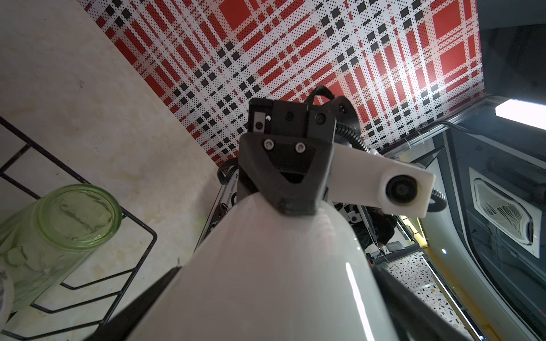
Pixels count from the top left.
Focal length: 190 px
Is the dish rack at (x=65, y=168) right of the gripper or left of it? left
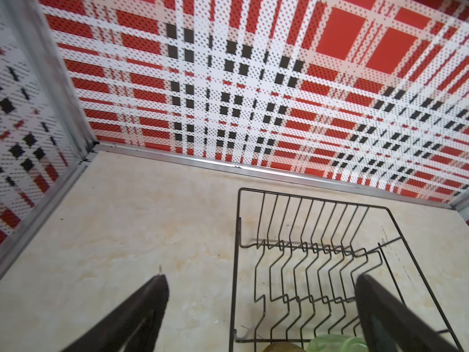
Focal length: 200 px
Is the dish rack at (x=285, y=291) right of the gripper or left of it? right
